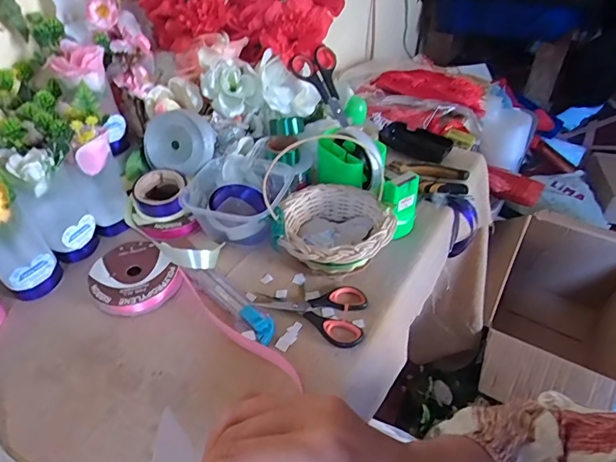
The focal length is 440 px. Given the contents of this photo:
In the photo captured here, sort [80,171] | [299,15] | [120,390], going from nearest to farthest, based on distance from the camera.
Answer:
[120,390] → [80,171] → [299,15]

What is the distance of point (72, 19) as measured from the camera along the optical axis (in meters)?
0.550

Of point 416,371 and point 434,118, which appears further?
point 434,118

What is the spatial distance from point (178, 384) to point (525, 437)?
284mm

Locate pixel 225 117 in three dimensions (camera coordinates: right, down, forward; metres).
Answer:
(-0.111, -0.152, 0.587)

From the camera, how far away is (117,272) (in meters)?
0.480

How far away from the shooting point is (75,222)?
1.720ft

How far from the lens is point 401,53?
4.759 ft

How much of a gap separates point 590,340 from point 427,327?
2.007 ft

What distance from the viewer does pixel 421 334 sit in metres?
0.799

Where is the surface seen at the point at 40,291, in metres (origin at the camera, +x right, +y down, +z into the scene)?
(-0.298, 0.067, 0.488)

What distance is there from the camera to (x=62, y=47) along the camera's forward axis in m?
0.527

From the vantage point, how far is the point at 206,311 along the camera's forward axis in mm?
447

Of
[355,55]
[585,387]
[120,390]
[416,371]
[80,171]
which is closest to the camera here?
[120,390]

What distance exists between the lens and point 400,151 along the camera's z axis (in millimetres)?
681

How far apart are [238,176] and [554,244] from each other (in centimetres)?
75.9

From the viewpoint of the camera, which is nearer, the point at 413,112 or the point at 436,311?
the point at 436,311

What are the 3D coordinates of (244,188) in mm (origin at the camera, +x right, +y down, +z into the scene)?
(-83, -56, 572)

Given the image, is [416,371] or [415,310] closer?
[415,310]

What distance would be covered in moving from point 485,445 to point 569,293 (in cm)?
95.0

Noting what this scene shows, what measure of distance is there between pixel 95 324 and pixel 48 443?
0.401 feet

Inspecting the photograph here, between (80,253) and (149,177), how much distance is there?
0.404 feet

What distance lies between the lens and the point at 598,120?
1799 mm
